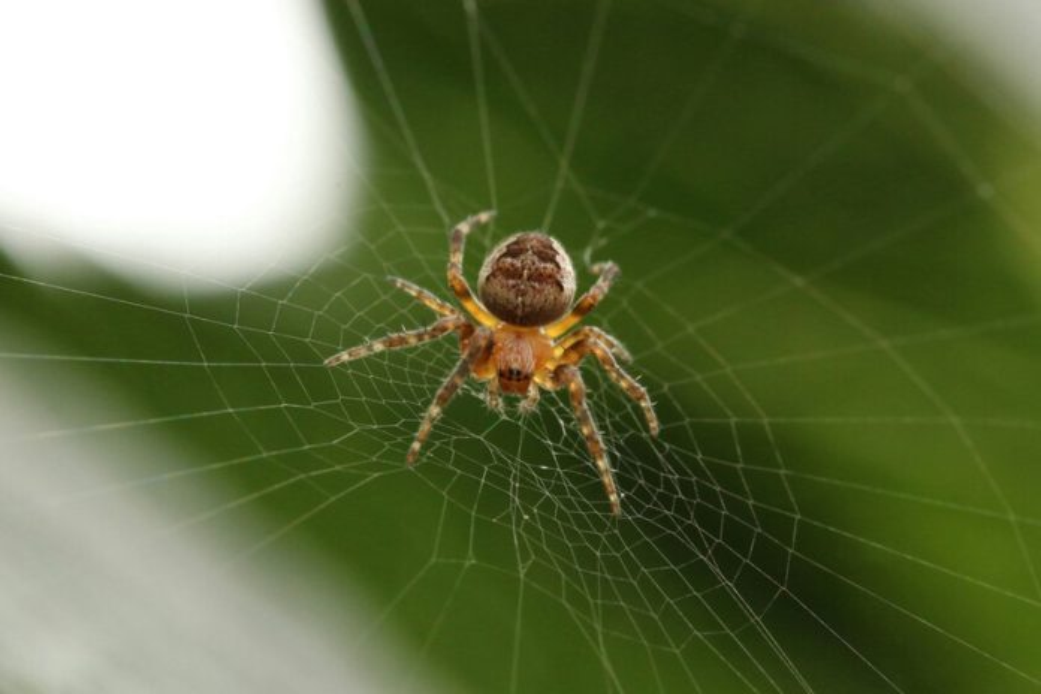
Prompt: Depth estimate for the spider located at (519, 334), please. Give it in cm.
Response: 6.8

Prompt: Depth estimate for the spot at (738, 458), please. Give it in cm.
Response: 4.5

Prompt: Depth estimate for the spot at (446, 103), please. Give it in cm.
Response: 4.7

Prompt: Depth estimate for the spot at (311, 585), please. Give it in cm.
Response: 4.1

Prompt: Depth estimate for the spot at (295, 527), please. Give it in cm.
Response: 4.1

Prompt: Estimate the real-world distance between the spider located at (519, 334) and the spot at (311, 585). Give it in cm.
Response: 2.9

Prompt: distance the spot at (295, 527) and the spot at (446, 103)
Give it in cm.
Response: 1.5

